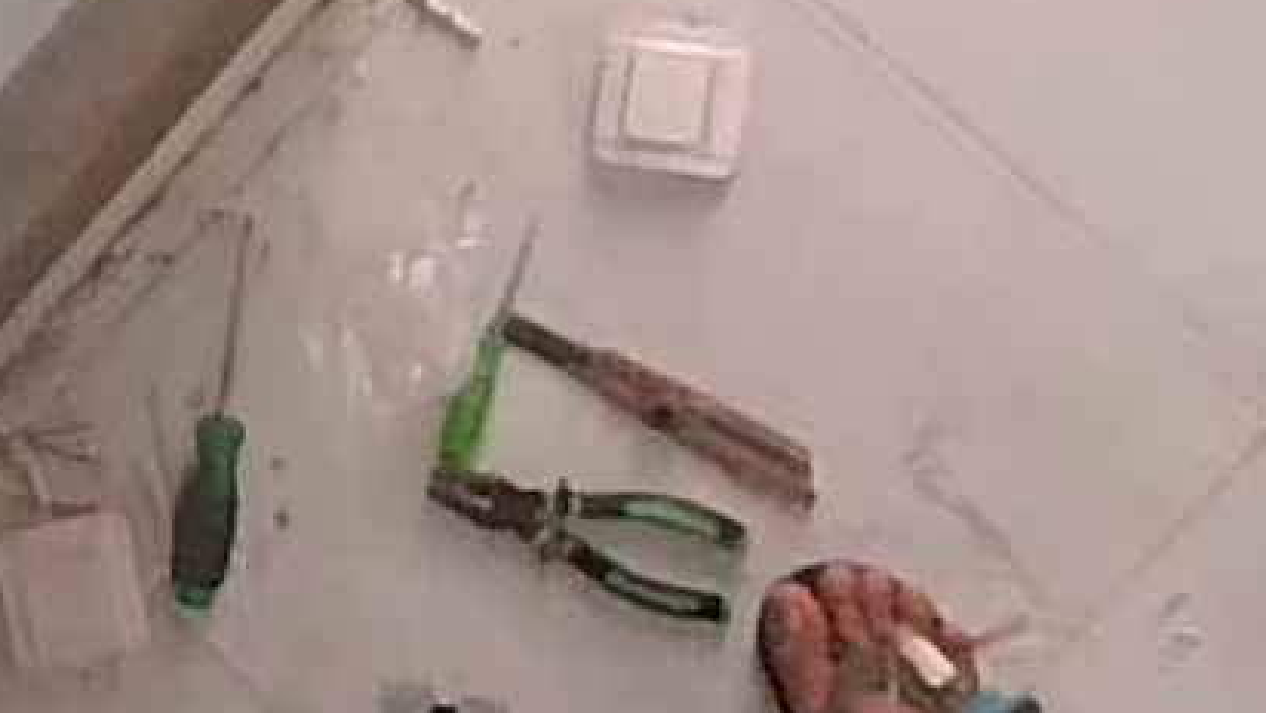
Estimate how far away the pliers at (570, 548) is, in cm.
120.2
